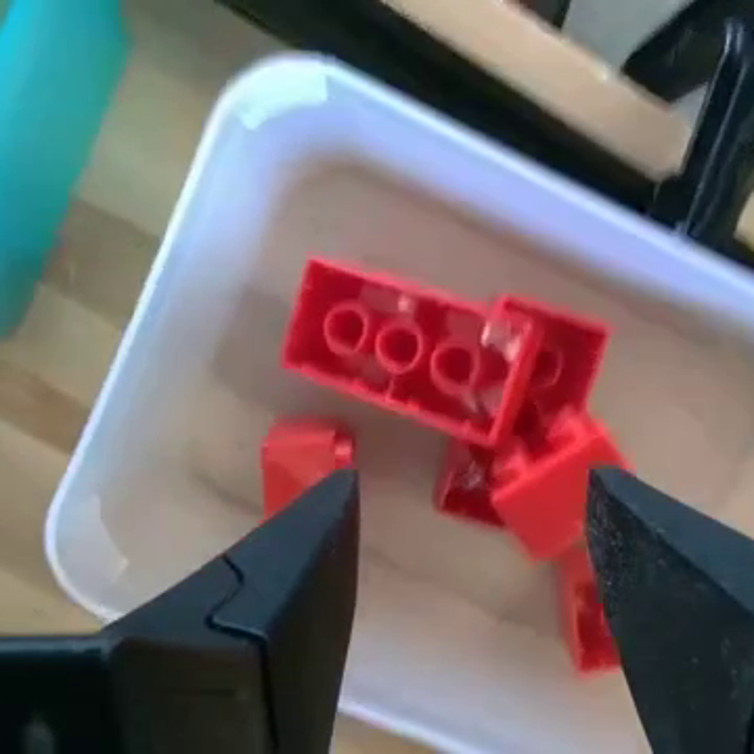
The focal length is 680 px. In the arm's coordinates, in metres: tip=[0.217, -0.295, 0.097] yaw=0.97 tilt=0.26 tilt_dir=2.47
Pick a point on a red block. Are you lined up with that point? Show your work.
Red block: pixel (428, 355)
Going straight down, the gripper lands at: (453, 427)
Gap right in the image ≈ -0.007 m
Gap up in the image ≈ 0.018 m
Image right, in the arm's axes = (cos(yaw), sin(yaw)) = (cos(0.97), sin(0.97)) = (0.565, 0.825)
Image up, in the arm's axes = (-sin(yaw), cos(yaw)) = (-0.825, 0.565)
Move = gap right × image right + gap up × image up = -0.007 × (0.565, 0.825) + 0.018 × (-0.825, 0.565) = (-0.019, 0.004) m
New position = tip + move = (0.217, -0.295) + (-0.019, 0.004) = (0.198, -0.291) m
Distance to move = √((-0.019)² + 0.004²) = 0.019 m
Lined up (within 0.02 m)? 0.019 < 0.02, so yes
